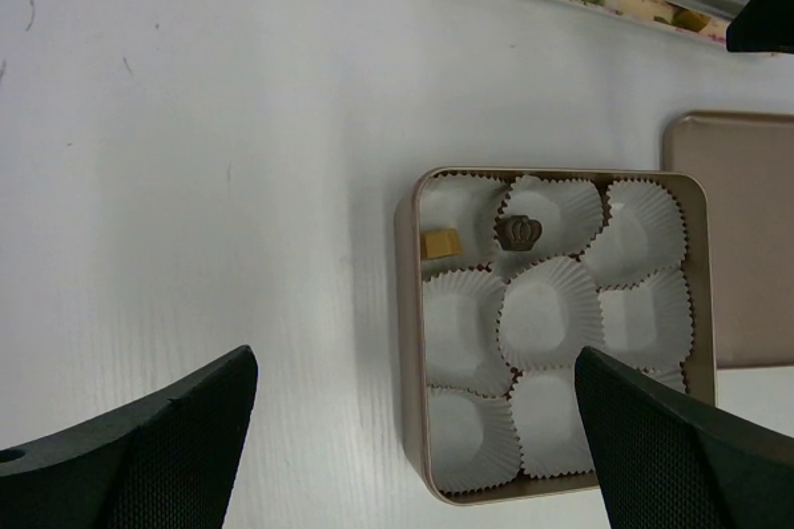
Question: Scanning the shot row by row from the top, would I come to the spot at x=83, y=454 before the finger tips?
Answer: no

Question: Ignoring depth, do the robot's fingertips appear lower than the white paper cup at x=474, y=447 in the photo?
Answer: no

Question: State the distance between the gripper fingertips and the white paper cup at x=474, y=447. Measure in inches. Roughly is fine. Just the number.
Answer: 8

